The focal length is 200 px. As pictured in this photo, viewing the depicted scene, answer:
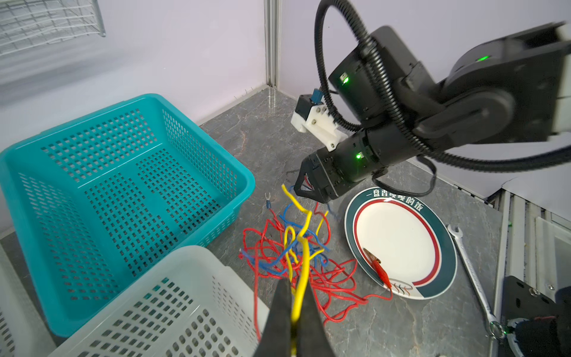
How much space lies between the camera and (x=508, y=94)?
0.133 m

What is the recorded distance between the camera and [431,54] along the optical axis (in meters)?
0.424

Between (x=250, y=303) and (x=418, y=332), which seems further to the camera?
(x=418, y=332)

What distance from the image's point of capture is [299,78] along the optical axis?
0.667 m

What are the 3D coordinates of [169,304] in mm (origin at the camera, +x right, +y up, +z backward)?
(-153, -154, -255)

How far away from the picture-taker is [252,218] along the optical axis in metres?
0.394

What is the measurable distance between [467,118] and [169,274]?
32.4cm

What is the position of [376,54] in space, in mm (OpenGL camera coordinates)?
(70, 92, -162)

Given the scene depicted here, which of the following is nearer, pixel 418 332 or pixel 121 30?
pixel 418 332

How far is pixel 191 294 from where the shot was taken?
277 mm

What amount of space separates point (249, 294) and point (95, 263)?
25.7 centimetres

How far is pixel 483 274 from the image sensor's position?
361 millimetres

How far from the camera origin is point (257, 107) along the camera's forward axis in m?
0.617

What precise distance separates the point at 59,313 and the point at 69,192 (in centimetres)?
28.1

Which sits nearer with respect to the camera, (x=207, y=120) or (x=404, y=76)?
(x=404, y=76)

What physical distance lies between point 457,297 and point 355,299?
0.175 metres

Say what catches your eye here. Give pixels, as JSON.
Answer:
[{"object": "yellow wire", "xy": [304, 259]}]

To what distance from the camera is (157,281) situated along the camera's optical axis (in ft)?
0.756
